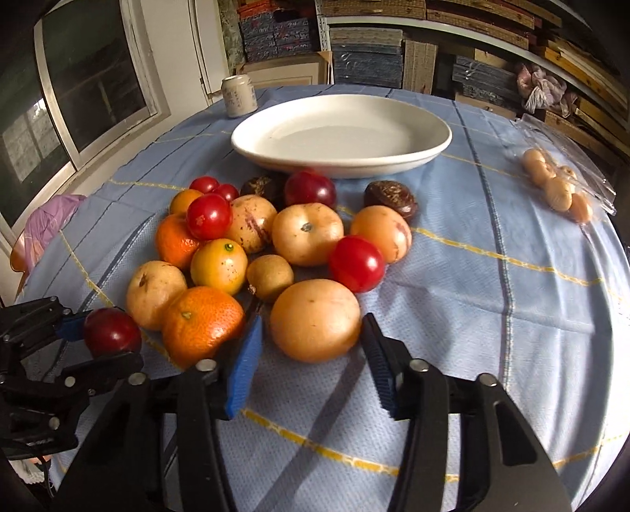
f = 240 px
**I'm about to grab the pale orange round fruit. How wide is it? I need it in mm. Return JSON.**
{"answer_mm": 46}

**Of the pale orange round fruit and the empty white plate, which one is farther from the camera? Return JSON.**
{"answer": "empty white plate"}

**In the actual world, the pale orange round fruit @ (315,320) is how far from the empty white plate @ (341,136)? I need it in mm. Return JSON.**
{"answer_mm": 246}

